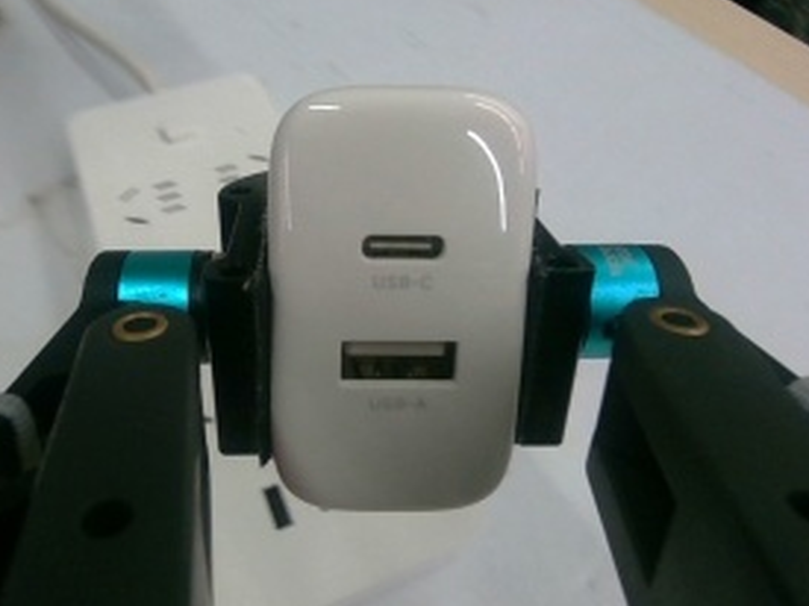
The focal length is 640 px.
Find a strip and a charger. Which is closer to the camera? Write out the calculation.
Strip: pixel (169, 157), depth ~ 26.1 cm
Charger: pixel (401, 304), depth ~ 8.7 cm
Depths: 8.7 < 26.1
Closer to the camera: charger
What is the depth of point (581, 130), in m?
0.323
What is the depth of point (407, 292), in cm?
8.6
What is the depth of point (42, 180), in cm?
29.0
